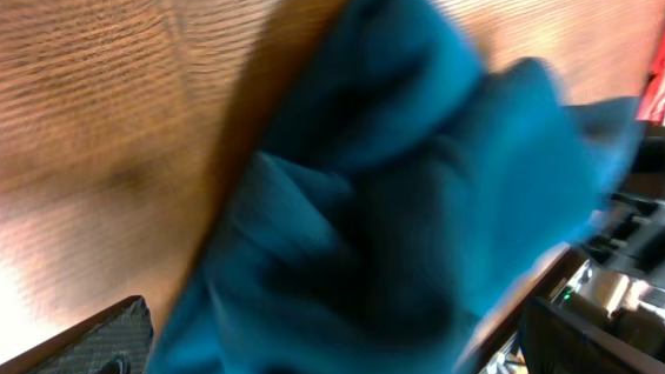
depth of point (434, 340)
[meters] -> 0.103
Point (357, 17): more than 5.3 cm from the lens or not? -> yes
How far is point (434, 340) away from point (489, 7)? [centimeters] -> 16.3
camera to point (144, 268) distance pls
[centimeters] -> 12.7
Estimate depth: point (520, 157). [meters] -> 0.137
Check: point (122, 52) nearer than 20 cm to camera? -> yes
